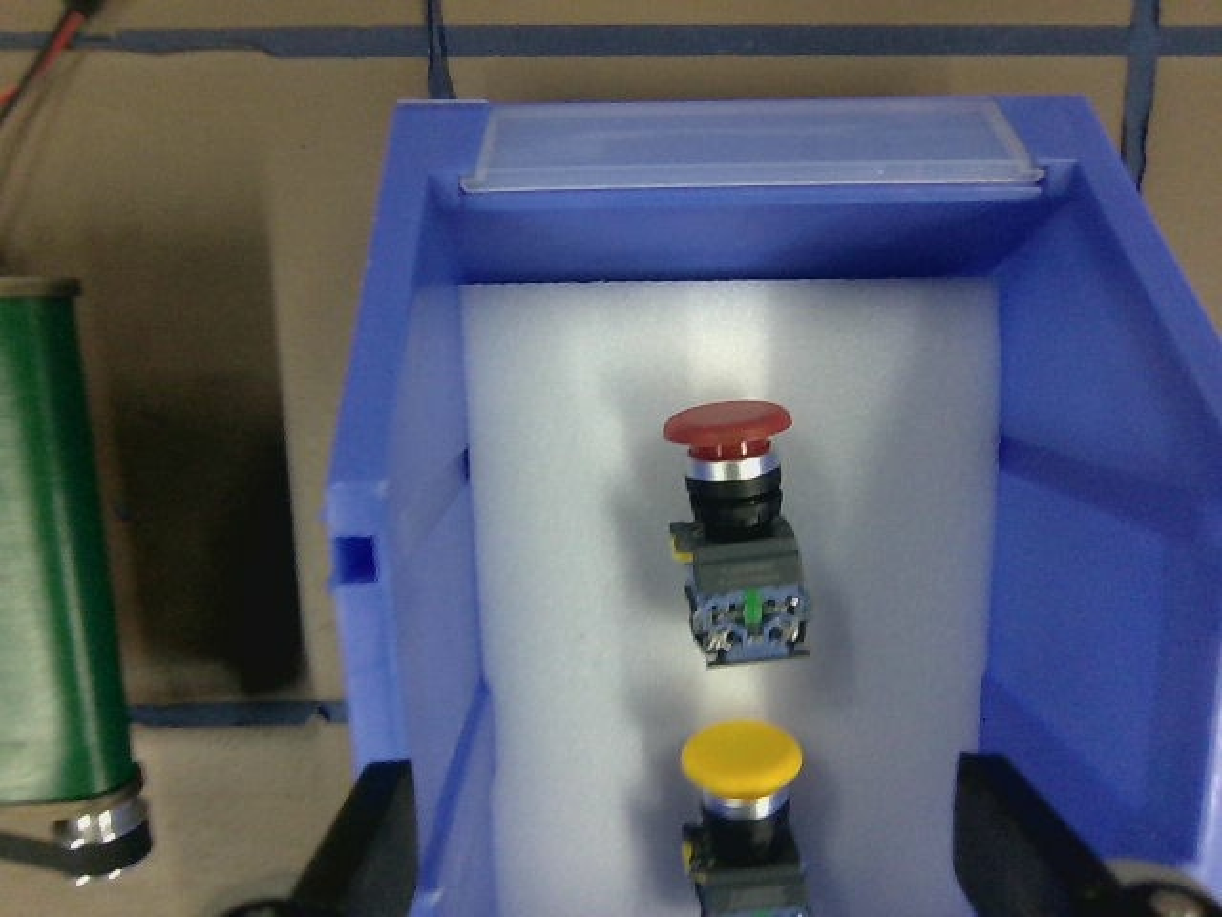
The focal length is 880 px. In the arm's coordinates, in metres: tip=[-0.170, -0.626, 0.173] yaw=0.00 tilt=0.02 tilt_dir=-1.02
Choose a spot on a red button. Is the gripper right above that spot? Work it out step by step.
Red button: pixel (722, 430)
Going straight down, the gripper lands at: (647, 587)
Gap right in the image ≈ 0.020 m
Gap up in the image ≈ 0.055 m
Image right, in the arm's axes = (cos(yaw), sin(yaw)) = (cos(0.00), sin(0.00)) = (1.000, 0.000)
Image up, in the arm's axes = (-sin(yaw), cos(yaw)) = (0.000, 1.000)
Move = gap right · image right + gap up · image up = 0.020 · (1.000, 0.000) + 0.055 · (0.000, 1.000) = (0.020, 0.055) m
Target = tip + move = (-0.170, -0.626) + (0.020, 0.055) = (-0.150, -0.571) m
Distance to move = √(0.020² + 0.055²) = 0.059 m
Lined up (within 0.02 m)? 0.059 ≥ 0.02, so no
